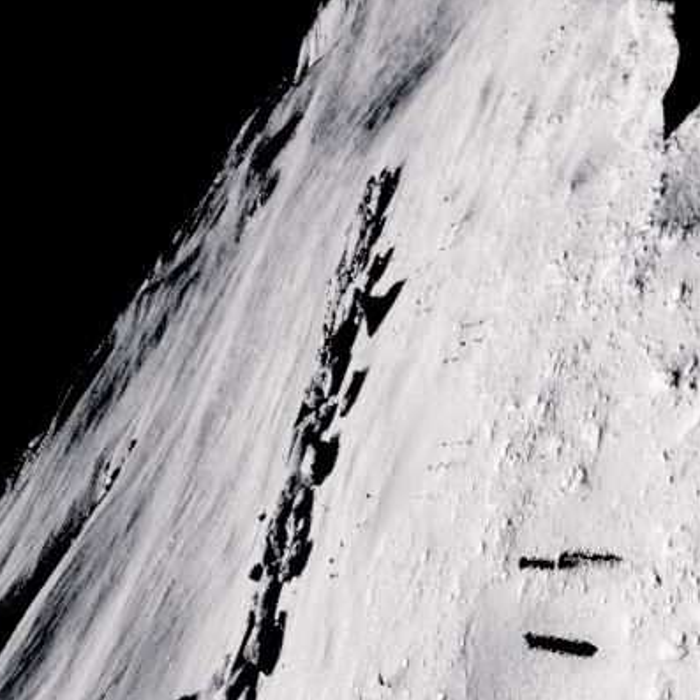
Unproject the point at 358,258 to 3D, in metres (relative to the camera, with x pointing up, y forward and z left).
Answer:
(2.58, 16.25, -0.20)

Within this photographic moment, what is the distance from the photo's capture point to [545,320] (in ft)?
11.1

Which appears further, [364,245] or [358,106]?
[358,106]

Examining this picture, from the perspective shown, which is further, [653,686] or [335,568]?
[335,568]

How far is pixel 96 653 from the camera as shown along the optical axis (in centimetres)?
3411

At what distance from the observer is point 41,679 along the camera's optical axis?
45658 millimetres

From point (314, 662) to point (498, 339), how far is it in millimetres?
3548

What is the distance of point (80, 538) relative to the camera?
73.1m

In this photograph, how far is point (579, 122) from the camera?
4345mm

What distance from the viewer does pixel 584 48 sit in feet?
16.5

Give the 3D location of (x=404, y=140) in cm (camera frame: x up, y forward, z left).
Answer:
(716, 1992, -180)

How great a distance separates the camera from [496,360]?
12.6 feet

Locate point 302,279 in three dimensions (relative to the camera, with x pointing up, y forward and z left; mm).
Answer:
(4419, 35882, 3118)

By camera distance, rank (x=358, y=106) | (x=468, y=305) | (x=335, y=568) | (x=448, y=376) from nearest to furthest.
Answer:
(x=448, y=376) → (x=468, y=305) → (x=335, y=568) → (x=358, y=106)

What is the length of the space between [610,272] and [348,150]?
4941cm

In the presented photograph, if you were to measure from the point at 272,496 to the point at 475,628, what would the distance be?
59.8 feet

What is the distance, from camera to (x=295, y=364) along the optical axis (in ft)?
92.0

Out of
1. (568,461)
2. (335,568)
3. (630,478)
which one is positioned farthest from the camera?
(335,568)

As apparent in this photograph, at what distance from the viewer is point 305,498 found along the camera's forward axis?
9518 millimetres

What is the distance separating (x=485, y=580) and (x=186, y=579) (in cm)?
2641

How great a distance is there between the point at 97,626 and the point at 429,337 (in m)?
45.6

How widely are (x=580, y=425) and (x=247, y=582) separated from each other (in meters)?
17.5
